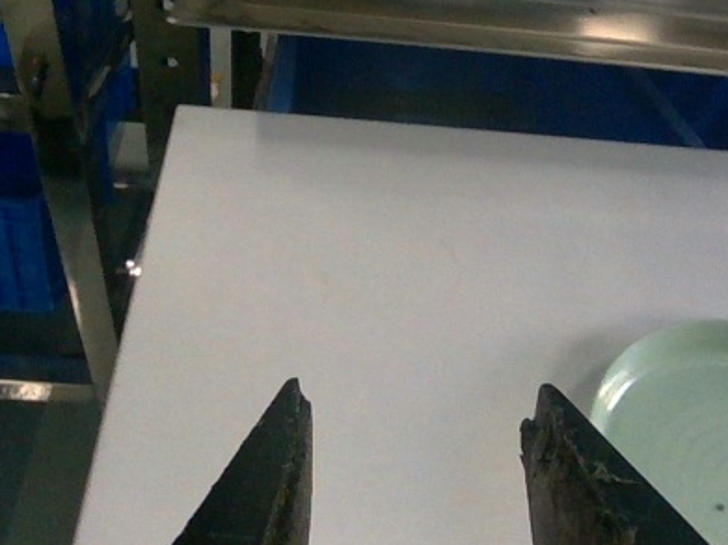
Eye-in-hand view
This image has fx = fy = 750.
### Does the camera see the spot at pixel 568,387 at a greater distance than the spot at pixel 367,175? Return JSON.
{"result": false}

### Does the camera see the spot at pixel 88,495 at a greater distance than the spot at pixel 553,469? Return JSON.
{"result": true}

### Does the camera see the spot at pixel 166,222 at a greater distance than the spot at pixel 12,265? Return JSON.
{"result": false}

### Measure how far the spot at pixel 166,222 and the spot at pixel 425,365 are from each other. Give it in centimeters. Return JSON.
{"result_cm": 16.1}

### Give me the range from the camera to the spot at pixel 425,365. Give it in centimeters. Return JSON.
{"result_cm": 36.8}

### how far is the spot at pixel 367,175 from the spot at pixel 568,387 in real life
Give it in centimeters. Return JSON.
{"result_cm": 17.4}

